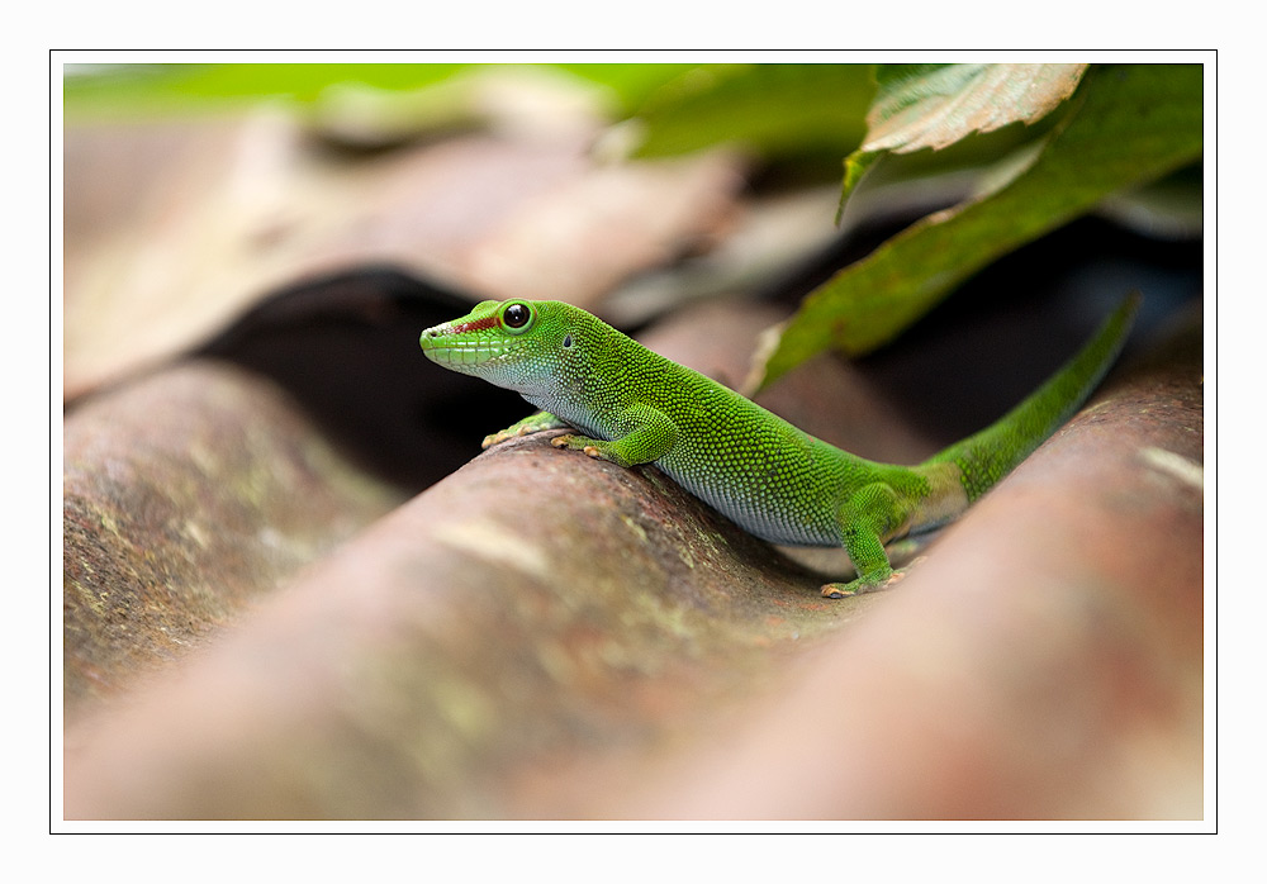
Q: Please report the distance between the lens and the green leaf at (1010,217).
A: About 24.7cm.
Q: Is the surface at (359,635) less than 7cm away from where the picture was taken? Yes or no?
A: No.
Q: What is the range offset of the green gecko at (744,432) behind the surface at (210,754)?
A: About 9.8cm.
Q: What's the distance from my viewpoint to the surface at (404,738)?
A: About 16.2cm.
